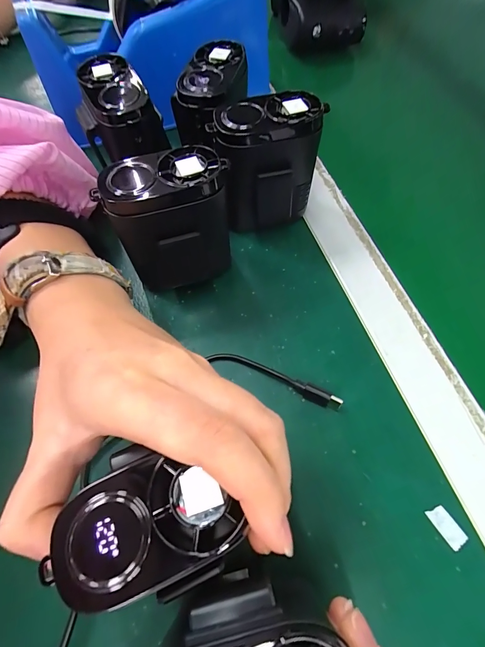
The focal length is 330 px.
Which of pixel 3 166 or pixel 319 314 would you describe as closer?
pixel 3 166

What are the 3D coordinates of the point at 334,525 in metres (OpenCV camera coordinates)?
(0.048, 0.106, 0.175)

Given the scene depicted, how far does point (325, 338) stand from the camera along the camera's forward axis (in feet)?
0.731

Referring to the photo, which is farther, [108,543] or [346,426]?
[346,426]

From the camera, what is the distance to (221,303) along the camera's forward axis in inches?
9.45

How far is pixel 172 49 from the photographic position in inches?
12.08

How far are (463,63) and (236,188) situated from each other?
0.963 metres

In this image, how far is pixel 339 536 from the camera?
17.3 cm

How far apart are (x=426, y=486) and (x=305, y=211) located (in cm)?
20.4

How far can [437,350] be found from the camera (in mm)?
218

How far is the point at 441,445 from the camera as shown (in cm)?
19.4

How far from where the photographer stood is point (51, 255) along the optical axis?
174 millimetres

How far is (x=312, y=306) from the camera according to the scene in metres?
0.235

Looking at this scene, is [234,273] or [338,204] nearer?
[234,273]

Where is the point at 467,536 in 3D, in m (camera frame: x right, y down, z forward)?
(0.116, 0.110, 0.171)

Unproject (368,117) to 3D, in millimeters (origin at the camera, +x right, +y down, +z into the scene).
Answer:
(341, -555, 902)

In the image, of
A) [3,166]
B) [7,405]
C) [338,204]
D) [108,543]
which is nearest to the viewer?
[108,543]

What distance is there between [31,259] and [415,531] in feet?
0.788

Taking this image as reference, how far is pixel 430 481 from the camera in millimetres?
183

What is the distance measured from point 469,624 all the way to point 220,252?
237mm

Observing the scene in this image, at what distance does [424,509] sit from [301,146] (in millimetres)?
218

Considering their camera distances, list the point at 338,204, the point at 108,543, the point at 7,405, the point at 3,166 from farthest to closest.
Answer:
the point at 338,204 → the point at 7,405 → the point at 3,166 → the point at 108,543

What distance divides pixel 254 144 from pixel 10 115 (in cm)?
14.0
